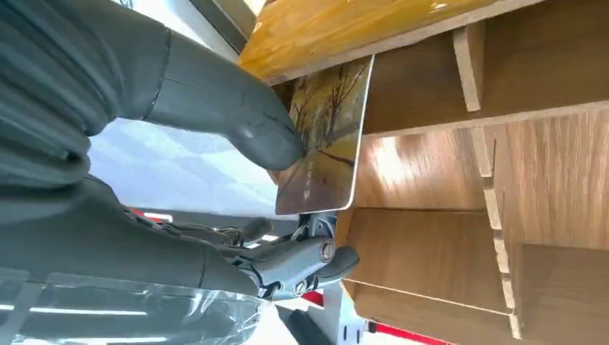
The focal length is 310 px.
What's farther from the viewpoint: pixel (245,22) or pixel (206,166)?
pixel (206,166)

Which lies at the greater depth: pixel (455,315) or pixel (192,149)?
pixel (192,149)

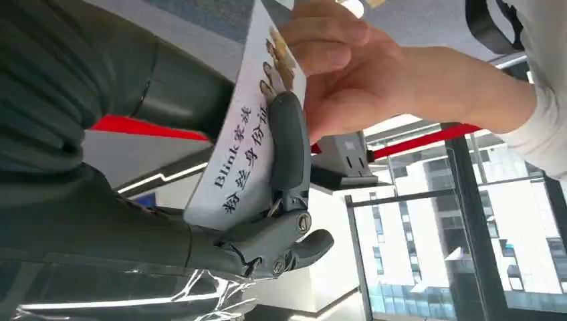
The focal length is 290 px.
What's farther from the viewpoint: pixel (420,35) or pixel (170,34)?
pixel (420,35)

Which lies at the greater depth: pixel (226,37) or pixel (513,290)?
pixel (513,290)

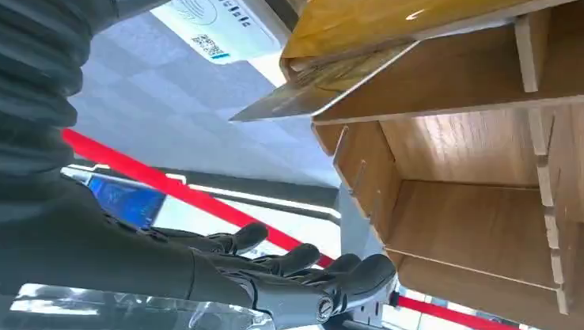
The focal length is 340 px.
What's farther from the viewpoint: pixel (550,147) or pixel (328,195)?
pixel (328,195)

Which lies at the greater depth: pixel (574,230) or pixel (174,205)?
pixel (174,205)

